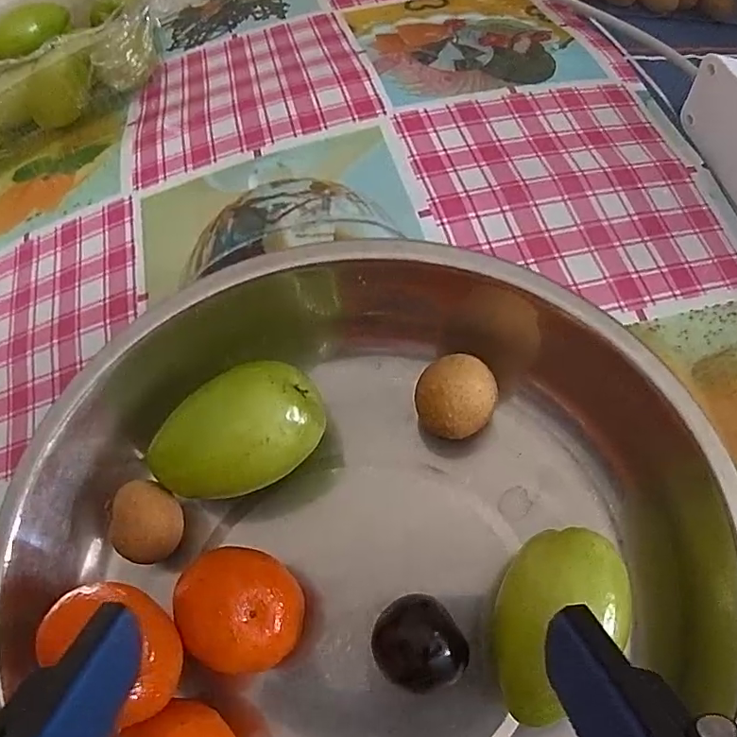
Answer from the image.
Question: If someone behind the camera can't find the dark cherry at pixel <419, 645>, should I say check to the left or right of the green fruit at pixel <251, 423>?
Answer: right

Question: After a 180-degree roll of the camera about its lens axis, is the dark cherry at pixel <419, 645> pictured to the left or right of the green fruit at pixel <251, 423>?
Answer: left

